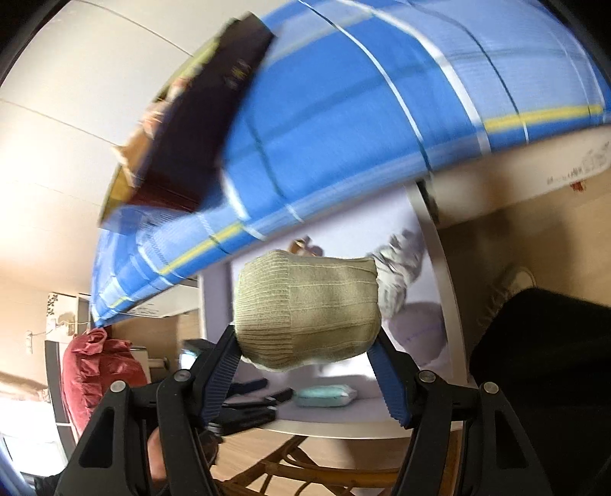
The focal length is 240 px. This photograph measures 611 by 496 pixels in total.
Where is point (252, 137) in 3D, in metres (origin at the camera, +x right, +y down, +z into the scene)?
(-0.039, -0.097, 0.154)

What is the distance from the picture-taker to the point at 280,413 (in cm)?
30.2

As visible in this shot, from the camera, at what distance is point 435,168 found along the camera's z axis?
12.4 cm

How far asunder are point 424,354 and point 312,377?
0.19 meters

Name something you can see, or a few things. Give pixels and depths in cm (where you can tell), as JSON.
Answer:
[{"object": "blue checked bedcover", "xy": [363, 115], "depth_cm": 11.8}, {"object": "rolled olive-green knit sock", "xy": [307, 309], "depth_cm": 9.1}, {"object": "dark flat book", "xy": [191, 126], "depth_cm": 14.1}, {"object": "red cushion", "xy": [96, 366]}]

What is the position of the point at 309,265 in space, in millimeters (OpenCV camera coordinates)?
(2, 0, 100)

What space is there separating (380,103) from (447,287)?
20.4cm

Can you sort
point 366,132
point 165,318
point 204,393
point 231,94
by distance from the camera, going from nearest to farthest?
1. point 204,393
2. point 366,132
3. point 231,94
4. point 165,318

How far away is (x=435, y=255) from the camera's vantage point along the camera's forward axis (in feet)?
0.80

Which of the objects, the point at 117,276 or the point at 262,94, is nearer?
the point at 262,94

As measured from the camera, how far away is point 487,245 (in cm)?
37.3

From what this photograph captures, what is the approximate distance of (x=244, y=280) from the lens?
104mm

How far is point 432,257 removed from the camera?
0.25 m

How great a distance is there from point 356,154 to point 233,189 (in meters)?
0.10

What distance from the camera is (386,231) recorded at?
1.172ft

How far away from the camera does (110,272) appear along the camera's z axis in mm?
355

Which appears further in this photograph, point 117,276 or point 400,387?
point 117,276

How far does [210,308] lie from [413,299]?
15.65 inches
